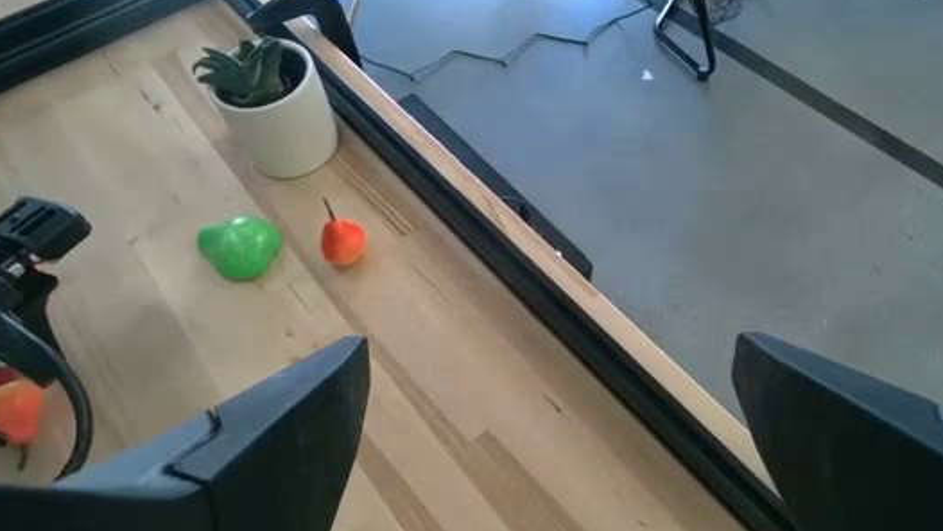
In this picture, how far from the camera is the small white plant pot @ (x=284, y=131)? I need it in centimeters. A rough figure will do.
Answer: about 41 cm
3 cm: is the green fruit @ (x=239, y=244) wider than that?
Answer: yes
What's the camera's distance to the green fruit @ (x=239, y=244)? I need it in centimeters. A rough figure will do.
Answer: about 40 cm
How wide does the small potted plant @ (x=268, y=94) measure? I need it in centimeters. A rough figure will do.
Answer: about 7 cm
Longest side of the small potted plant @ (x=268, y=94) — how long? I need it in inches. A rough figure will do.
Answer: about 4 in
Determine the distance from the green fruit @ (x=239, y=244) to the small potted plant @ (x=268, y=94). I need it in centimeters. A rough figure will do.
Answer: about 11 cm
